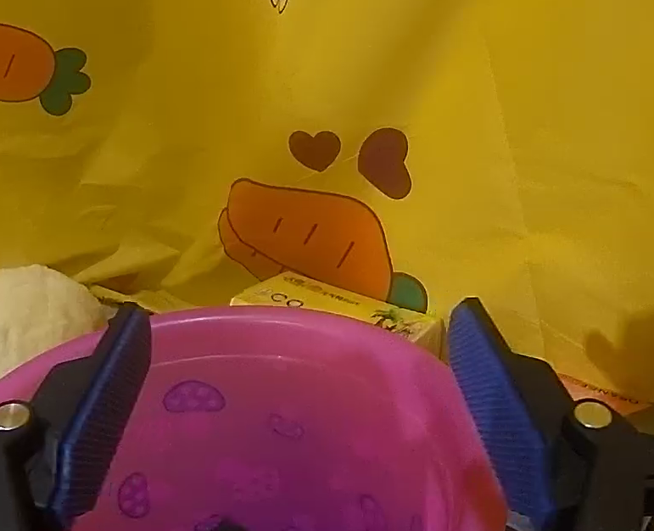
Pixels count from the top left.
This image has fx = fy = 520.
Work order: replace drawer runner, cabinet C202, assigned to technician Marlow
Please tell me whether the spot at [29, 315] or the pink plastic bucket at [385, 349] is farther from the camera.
The spot at [29, 315] is farther.
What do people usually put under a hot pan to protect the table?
A trivet
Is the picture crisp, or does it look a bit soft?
It looks a bit soft and grainy, with warm, uneven lighting.
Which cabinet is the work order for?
C202
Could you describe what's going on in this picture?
A gripper with two blue-padded jaws is positioned around a glossy pink plastic container. Behind it are a yellow box and a pale, fuzzy-looking object, set against a creased yellow sheet with cartoon prints.
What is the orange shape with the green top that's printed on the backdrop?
It's a cartoon carrot.
